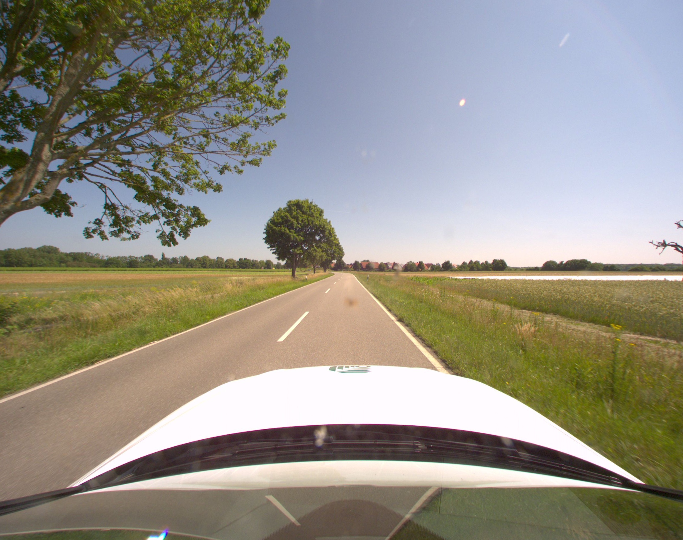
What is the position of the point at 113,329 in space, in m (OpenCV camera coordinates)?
(-6.28, 1.62, 6.90)

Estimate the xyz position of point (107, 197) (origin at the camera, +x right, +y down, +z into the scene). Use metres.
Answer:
(-8.27, -2.42, 8.86)

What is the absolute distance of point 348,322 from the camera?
7.50 metres

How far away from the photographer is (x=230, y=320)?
27.0 ft

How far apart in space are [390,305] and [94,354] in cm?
803

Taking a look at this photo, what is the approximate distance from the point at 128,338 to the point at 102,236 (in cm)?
711

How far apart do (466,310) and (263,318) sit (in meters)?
6.56

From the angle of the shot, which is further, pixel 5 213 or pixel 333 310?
pixel 333 310

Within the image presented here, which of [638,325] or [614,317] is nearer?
[638,325]

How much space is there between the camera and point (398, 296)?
13261 millimetres

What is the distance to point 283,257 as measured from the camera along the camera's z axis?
3404 cm

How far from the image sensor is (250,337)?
6.00m

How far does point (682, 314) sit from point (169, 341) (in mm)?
13295

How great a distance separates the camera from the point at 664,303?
7.67 metres

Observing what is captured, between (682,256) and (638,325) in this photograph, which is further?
(682,256)

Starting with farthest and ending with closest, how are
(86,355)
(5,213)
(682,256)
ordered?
(682,256), (5,213), (86,355)

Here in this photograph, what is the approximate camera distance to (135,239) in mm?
10251

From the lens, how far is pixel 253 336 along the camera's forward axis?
6098mm

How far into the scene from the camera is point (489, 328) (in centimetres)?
605

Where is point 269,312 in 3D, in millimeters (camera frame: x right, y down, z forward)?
(-2897, 1620, 9609)

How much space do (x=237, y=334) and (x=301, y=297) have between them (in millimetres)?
8419

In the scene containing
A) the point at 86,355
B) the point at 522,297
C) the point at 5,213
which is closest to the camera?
the point at 86,355

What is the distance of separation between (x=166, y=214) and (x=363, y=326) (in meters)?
8.43
